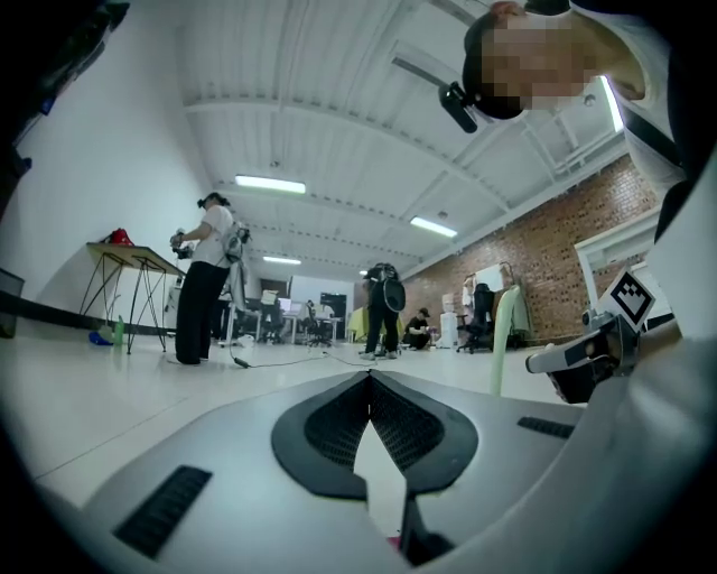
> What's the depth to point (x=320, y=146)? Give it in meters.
I'd say 2.104 m.
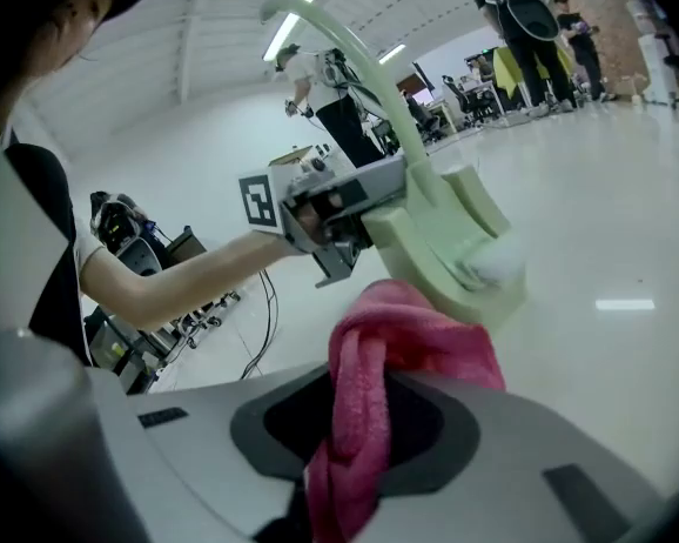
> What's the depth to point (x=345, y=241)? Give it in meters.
I'd say 0.183 m.
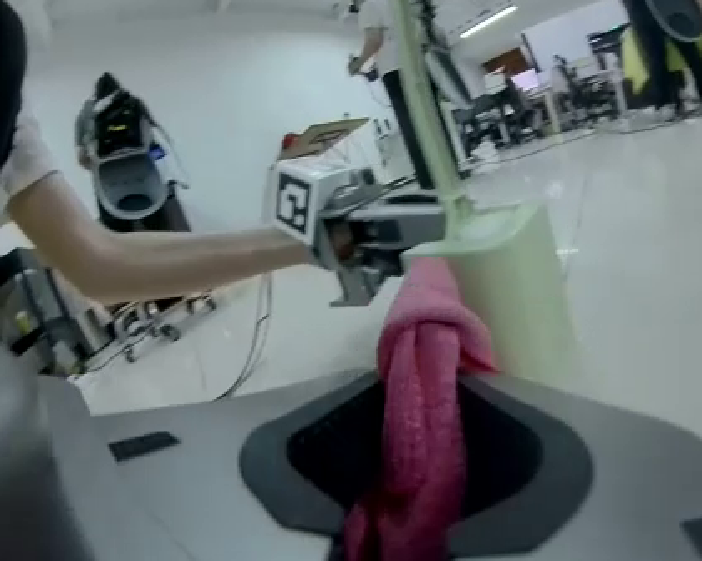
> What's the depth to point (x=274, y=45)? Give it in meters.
I'd say 2.304 m.
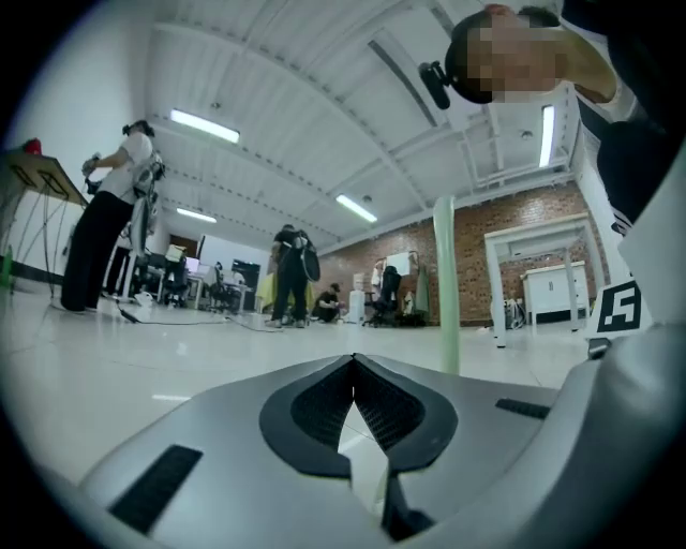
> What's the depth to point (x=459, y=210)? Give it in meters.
I'd say 3.058 m.
